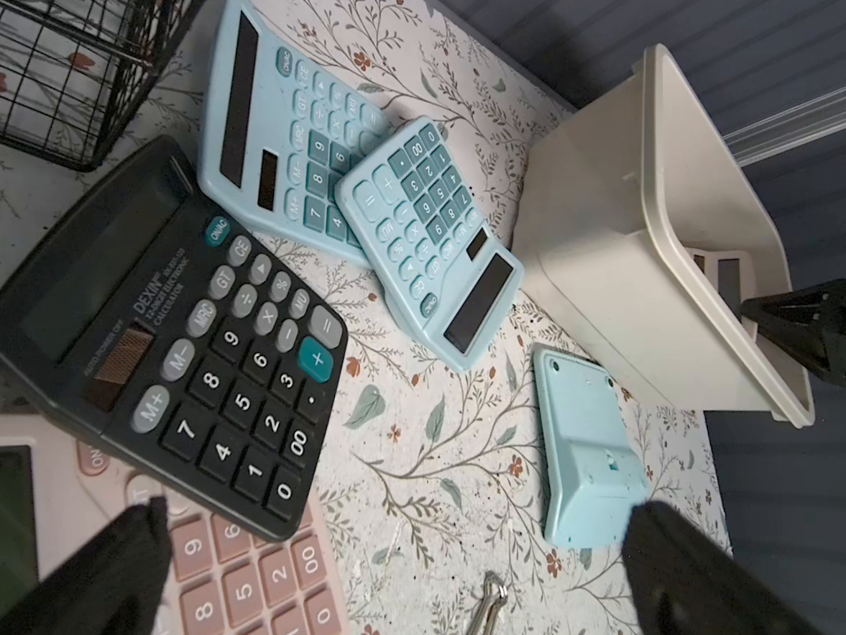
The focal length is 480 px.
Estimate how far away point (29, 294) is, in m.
0.157
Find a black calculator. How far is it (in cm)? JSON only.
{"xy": [177, 329], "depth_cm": 20.6}
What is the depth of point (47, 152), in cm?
21.6
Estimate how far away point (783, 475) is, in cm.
62.2
